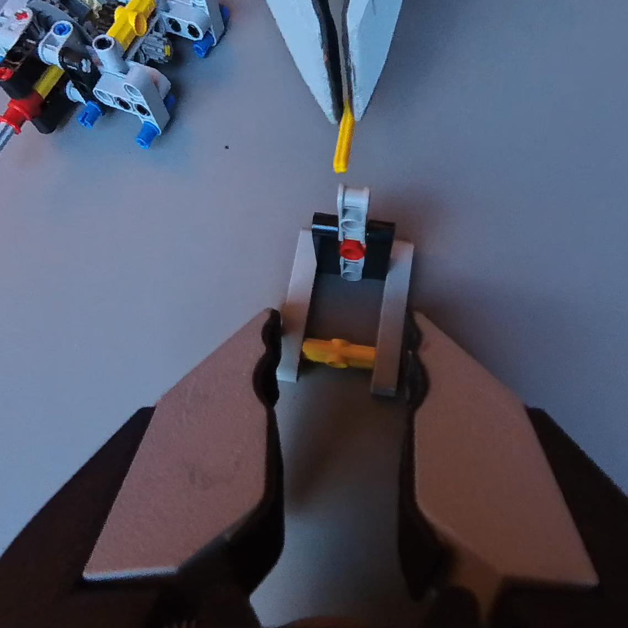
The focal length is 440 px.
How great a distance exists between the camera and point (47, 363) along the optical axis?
16.0 centimetres

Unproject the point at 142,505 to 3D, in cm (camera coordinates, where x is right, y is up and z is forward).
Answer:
(-2.8, -3.2, 7.2)

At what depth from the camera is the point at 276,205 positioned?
17.4cm

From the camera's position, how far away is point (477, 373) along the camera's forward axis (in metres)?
0.099

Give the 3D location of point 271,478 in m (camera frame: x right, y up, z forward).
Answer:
(-0.007, -0.029, 0.076)

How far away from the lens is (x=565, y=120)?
6.90 inches

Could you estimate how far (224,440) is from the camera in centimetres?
8.5

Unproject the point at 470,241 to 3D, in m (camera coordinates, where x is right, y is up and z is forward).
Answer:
(0.058, 0.025, 0.162)

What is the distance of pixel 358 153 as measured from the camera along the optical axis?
0.178 metres

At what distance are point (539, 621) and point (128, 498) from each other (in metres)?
0.064

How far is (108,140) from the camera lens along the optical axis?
0.622 feet

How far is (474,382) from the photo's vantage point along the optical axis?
9.6cm

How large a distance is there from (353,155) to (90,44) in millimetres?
105

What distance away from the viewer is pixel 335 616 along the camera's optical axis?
0.124 m
